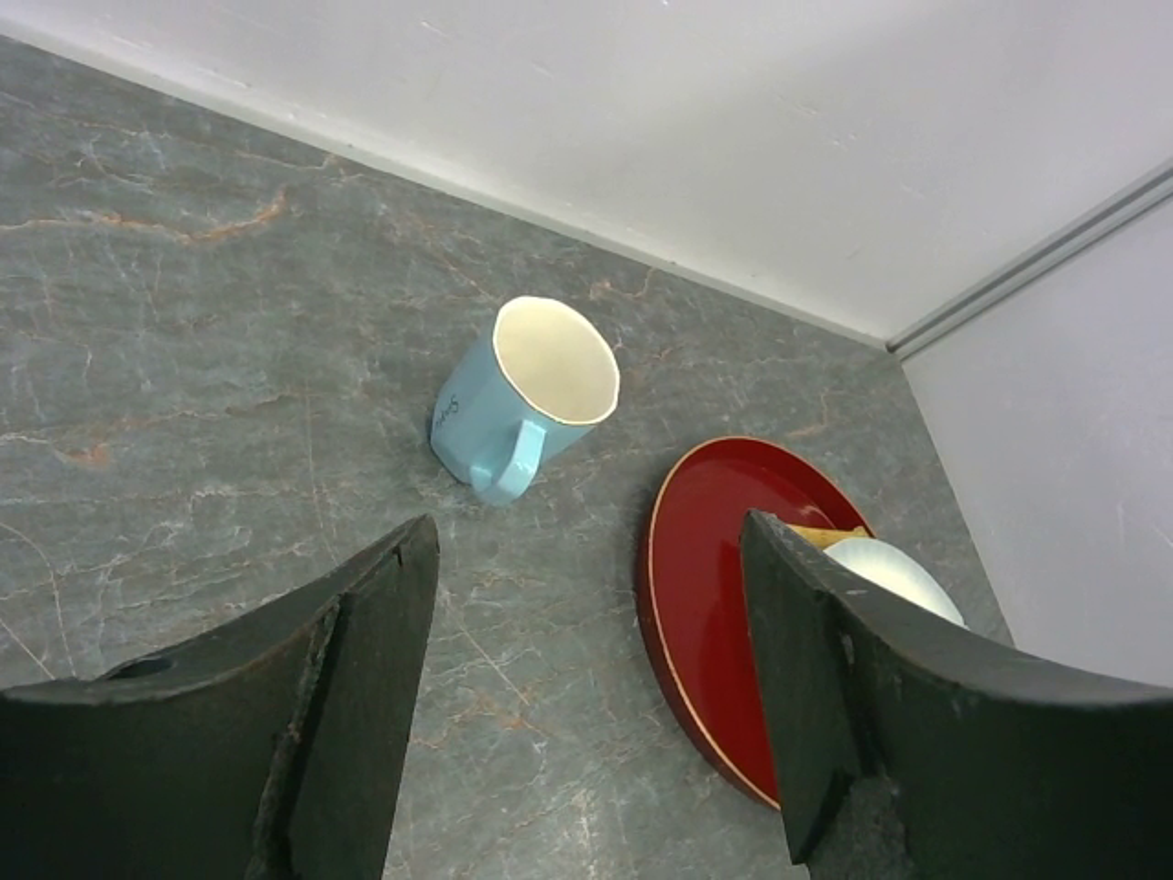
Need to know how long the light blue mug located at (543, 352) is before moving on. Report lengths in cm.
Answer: around 12.3 centimetres
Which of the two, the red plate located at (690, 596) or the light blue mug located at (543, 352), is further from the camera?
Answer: The red plate is the more distant one.
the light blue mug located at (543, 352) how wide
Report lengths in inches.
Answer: Close to 2.9 inches.
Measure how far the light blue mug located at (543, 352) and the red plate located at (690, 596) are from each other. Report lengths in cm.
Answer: My estimate is 21.7 centimetres.
